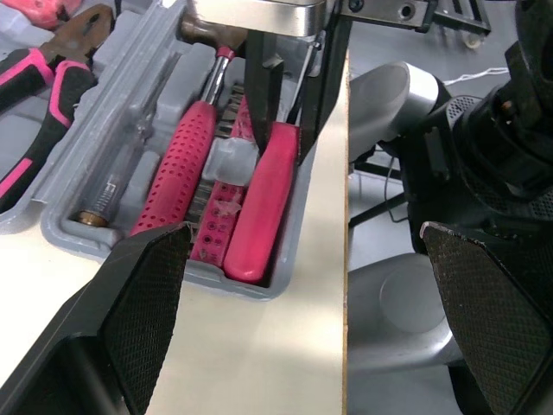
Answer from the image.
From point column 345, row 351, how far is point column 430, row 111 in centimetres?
28.3
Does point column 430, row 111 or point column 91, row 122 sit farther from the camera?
point column 430, row 111
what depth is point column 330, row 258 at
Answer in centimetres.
19.4
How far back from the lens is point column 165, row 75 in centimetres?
21.6
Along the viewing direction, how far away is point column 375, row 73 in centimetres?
39.1
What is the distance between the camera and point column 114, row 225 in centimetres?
17.0
